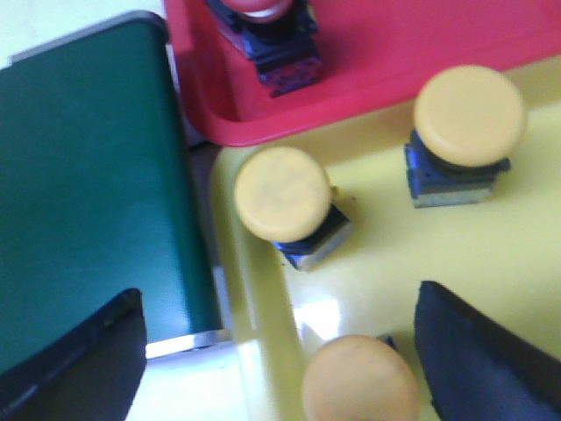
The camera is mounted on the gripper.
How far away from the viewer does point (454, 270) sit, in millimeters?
~217 mm

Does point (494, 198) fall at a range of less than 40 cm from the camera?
yes

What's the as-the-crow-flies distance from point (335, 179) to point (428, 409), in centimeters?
~12.2 cm

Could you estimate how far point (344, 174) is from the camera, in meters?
~0.242 m

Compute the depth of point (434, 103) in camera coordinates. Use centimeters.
~16.2 cm

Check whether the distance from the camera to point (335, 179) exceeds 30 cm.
no

